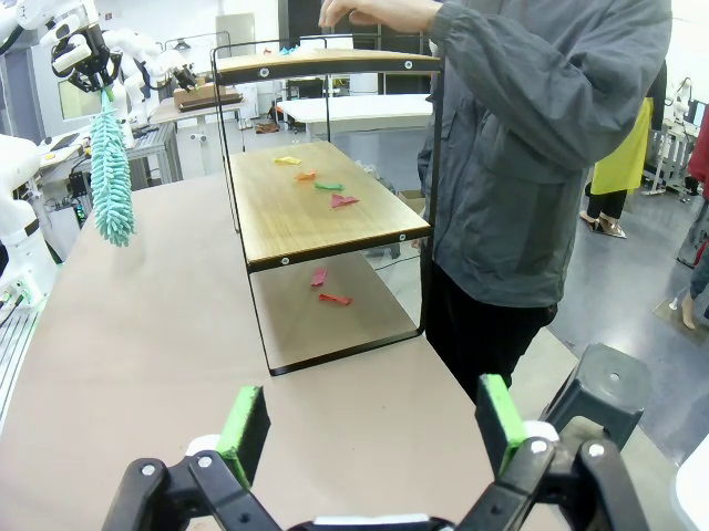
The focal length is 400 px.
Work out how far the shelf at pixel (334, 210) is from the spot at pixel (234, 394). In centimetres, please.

24.8

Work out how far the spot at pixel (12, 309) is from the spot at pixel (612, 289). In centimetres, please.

259.0

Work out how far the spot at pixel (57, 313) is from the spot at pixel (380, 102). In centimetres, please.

198.7

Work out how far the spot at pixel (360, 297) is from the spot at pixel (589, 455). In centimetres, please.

52.1

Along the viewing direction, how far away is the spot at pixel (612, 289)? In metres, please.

1.922

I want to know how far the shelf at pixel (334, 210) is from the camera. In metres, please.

0.469

